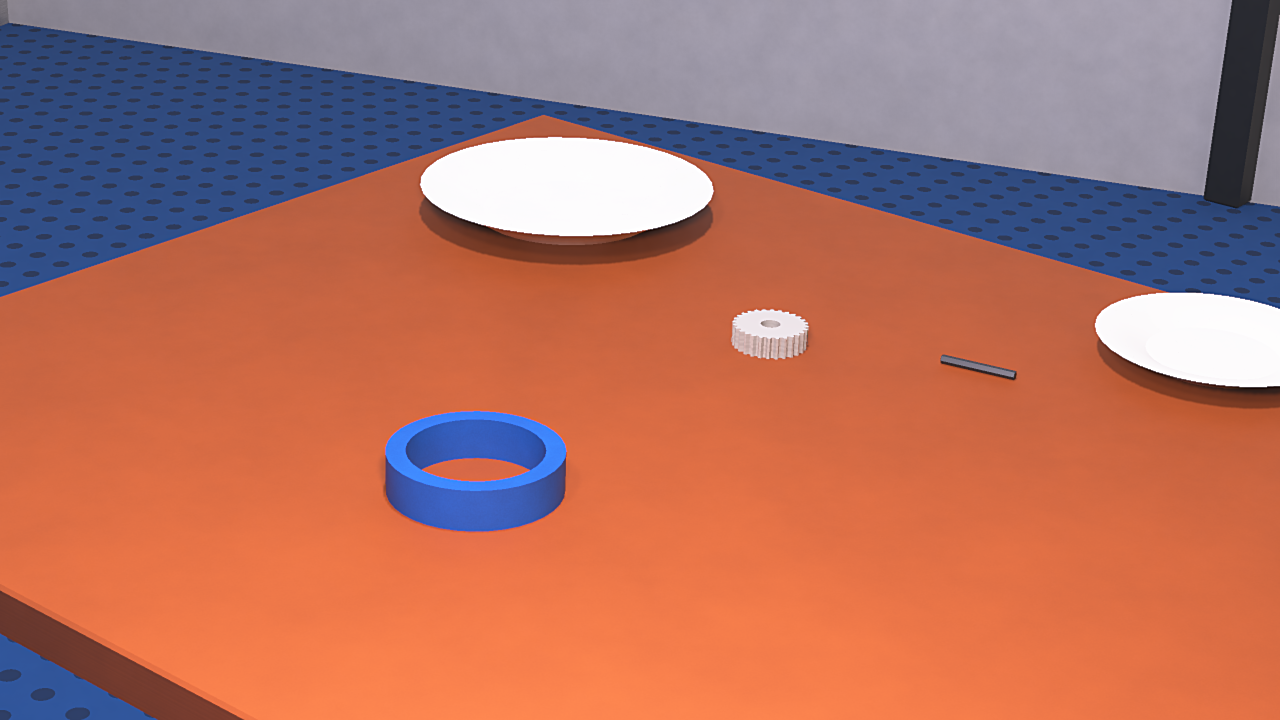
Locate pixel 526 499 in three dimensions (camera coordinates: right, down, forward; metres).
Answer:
(-0.060, 0.073, 1.193)

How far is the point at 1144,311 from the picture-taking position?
1473 mm

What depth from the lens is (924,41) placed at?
380.8 cm

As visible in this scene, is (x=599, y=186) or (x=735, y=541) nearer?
(x=735, y=541)

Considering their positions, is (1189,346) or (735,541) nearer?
(735,541)

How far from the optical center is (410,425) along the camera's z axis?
4.097 feet

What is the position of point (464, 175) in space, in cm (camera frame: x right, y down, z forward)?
(-12.9, -13.5, 166.1)

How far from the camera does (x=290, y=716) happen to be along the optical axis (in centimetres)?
102.3

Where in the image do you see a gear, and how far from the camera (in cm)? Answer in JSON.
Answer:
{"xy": [769, 334], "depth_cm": 141.0}

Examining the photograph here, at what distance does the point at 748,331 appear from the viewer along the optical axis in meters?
1.413

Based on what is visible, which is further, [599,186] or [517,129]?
[517,129]

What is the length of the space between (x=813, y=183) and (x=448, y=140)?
0.632 metres

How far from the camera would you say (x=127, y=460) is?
125.0cm

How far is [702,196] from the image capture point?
1617 millimetres

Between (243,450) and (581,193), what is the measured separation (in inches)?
18.46

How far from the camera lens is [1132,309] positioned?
1.472 meters

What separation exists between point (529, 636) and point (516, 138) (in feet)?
2.497

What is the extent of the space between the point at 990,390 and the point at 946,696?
1.168 feet
